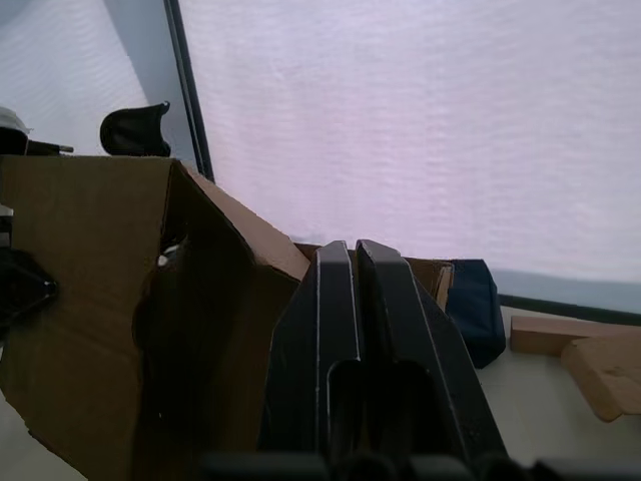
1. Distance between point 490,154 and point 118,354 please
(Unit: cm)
70.5cm
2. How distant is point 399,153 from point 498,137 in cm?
18.2cm
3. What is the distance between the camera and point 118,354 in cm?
11.9cm
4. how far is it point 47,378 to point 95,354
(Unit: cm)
3.4cm
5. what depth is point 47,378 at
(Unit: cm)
14.1cm
